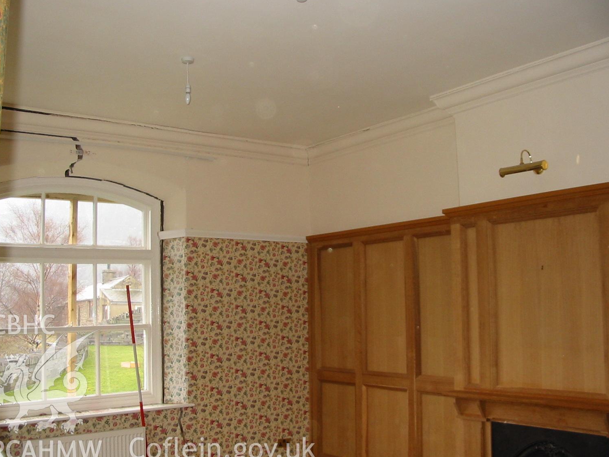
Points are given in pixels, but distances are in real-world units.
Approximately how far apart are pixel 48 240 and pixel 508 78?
11.9ft

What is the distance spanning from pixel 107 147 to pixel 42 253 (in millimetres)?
971

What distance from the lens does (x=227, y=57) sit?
366 centimetres

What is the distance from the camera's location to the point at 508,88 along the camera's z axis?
3.98 meters

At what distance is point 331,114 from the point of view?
15.8 ft

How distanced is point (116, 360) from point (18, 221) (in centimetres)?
134

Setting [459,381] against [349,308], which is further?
[349,308]

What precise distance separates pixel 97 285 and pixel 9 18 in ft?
7.90

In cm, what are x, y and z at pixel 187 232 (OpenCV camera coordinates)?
(-98, 4, 512)

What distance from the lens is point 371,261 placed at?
205 inches

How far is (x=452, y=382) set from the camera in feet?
14.5

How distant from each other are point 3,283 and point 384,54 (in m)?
3.24

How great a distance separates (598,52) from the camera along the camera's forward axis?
3.52m

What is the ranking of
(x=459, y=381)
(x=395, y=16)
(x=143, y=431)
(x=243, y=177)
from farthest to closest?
(x=243, y=177) → (x=143, y=431) → (x=459, y=381) → (x=395, y=16)

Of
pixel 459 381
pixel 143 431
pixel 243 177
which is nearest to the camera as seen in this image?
pixel 459 381

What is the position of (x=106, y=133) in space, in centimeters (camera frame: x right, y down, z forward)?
(-157, -76, 485)

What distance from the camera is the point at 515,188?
3.93 meters

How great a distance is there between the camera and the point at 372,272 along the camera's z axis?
5183 mm

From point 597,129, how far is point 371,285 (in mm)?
2257

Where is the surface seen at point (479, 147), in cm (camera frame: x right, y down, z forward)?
(120, -55, 416)

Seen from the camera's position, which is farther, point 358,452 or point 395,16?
point 358,452

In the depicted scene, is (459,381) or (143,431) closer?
(459,381)

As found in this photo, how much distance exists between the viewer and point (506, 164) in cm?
399
